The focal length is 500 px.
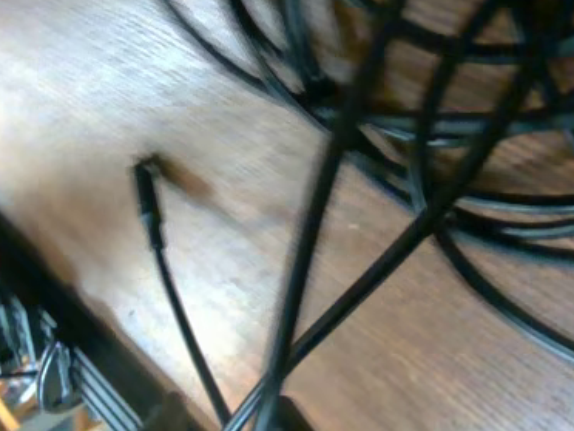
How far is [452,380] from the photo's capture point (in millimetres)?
146

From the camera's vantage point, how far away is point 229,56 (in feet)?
0.502

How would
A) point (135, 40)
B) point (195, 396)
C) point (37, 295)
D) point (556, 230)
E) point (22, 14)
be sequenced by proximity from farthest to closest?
point (37, 295)
point (195, 396)
point (22, 14)
point (135, 40)
point (556, 230)

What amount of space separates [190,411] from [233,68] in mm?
195

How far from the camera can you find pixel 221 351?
0.222 metres

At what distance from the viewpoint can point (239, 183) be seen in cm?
17.2

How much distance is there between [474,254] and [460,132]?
0.106ft

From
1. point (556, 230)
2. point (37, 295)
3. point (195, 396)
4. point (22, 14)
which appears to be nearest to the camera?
point (556, 230)

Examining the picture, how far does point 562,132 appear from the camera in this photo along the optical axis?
104 mm

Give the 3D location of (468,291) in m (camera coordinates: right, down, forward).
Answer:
(0.046, 0.019, 0.132)

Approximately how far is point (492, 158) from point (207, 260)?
0.120 meters

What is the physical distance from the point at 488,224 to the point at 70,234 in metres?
0.241

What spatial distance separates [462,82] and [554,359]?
6.9 cm

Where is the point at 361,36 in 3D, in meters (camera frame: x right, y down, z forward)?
(0.017, -0.043, 0.124)

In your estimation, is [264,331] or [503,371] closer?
[503,371]

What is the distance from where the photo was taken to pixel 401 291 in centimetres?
14.5

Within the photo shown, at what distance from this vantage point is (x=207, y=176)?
181 mm

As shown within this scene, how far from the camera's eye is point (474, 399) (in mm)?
144

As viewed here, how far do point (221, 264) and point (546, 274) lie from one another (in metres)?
0.115

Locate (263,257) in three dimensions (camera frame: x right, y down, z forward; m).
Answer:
(-0.009, 0.015, 0.179)

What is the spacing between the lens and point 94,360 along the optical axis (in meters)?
0.297

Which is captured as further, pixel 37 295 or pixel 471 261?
pixel 37 295

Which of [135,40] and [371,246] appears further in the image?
[135,40]
